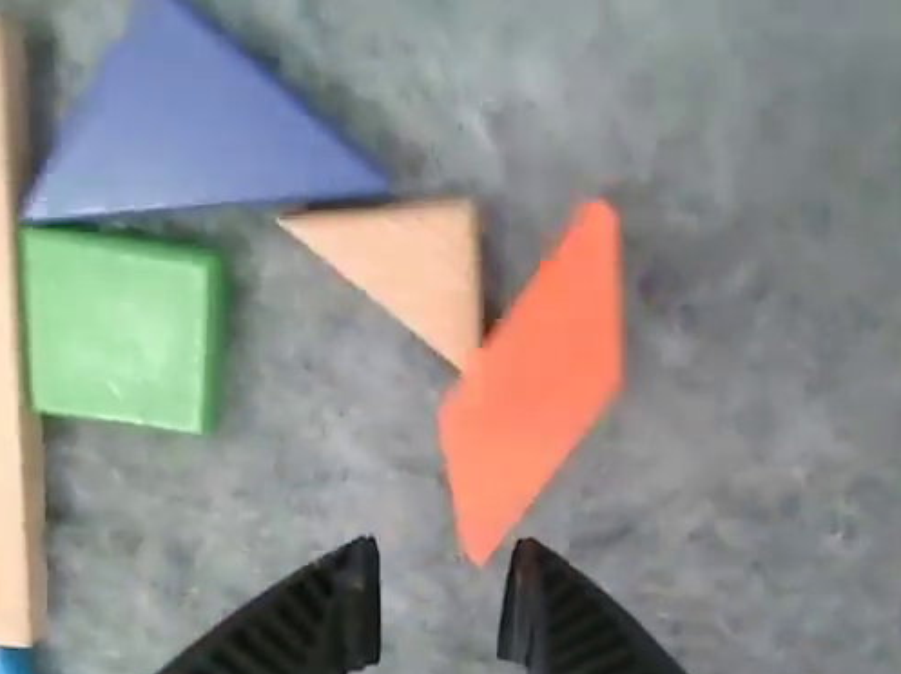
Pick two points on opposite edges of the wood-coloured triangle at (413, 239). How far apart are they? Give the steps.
Actual size ~ 2.2 cm
Edge pixels: (368, 296), (446, 200)
Size in pixels = sqrt((446 - 368)**2 + (296 - 200)**2) = 124 px
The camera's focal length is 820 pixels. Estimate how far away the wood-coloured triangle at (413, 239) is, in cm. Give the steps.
Distance from the camera = focal length * actual size / size in pixels = 820 * 2.2 / 124 = 14.5 cm
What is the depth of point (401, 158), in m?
0.15
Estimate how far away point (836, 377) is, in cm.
16.2
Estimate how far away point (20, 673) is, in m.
0.19
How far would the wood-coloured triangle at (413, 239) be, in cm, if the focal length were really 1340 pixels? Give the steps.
Distance from the camera = focal length * actual size / size in pixels = 1340 * 2.2 / 124 = 23.8 cm
